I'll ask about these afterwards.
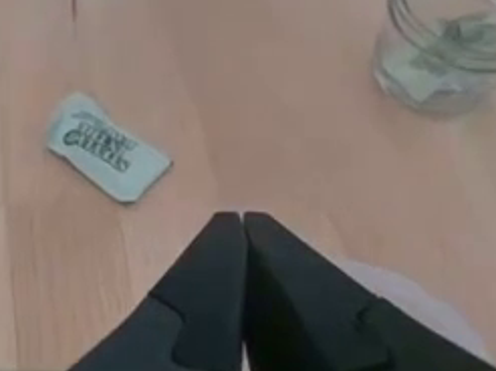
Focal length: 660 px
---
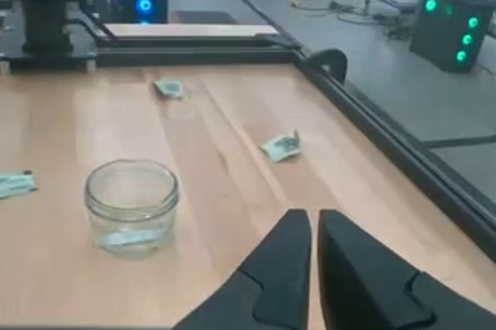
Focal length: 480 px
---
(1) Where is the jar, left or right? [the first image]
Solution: right
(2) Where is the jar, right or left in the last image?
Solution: left
